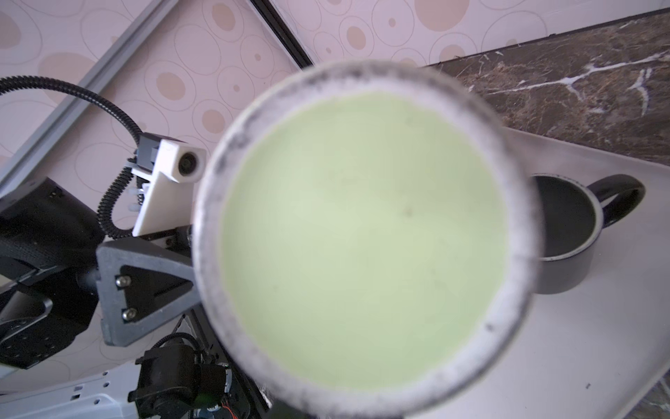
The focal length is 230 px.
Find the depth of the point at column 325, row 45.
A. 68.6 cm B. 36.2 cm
A
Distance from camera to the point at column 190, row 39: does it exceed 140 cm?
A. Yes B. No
B
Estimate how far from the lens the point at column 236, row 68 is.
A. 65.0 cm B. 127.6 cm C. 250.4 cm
A
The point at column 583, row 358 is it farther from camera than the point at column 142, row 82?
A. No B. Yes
A
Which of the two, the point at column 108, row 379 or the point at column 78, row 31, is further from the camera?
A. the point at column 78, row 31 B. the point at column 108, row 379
A
